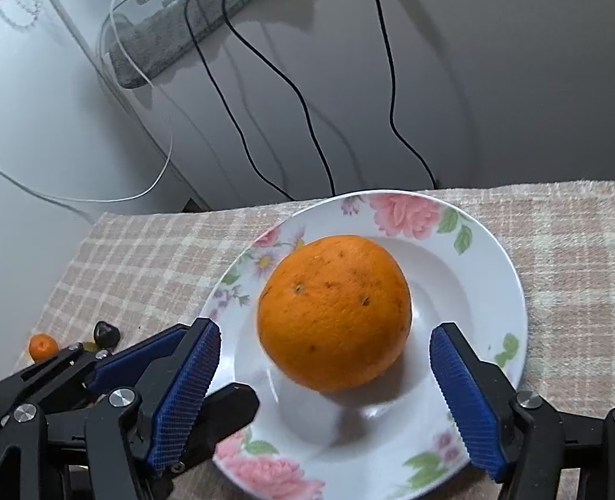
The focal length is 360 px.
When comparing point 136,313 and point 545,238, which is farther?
point 136,313

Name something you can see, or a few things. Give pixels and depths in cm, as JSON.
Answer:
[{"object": "flowered plate", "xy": [489, 268], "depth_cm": 15.4}, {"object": "orange", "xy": [334, 311], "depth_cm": 14.1}]

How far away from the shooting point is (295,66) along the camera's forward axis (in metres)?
0.382

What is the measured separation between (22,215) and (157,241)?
0.244 meters

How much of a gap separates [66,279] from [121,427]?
45.6 cm

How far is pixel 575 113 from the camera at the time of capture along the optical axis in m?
0.290

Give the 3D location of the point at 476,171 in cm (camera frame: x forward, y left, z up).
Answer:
(41.2, -21.4, 9.9)

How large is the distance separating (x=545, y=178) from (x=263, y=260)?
0.370 meters

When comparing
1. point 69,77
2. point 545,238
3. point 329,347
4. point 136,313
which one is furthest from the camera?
point 69,77

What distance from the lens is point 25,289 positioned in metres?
0.389

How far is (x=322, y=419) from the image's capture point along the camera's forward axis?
16.9 centimetres

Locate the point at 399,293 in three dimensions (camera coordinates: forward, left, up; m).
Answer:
(0.149, -0.039, -0.019)

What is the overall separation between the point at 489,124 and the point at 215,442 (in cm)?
39.9

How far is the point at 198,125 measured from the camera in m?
0.514

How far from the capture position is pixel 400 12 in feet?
0.944

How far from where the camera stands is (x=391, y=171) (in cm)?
46.7

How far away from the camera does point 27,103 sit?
14.49 inches

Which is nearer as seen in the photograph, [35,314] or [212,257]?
[212,257]
